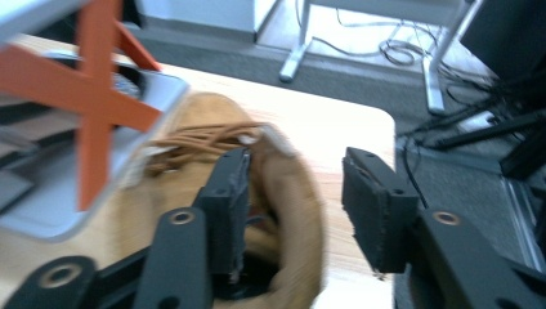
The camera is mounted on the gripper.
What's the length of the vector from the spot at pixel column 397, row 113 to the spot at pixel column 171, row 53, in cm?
~125.1 cm
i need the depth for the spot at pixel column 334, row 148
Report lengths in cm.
~33.9 cm
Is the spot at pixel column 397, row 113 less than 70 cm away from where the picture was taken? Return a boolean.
false
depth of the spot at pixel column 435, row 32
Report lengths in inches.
~72.7 in
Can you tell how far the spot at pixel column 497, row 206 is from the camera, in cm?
~103.6 cm
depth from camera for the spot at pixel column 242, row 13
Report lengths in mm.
~1552 mm
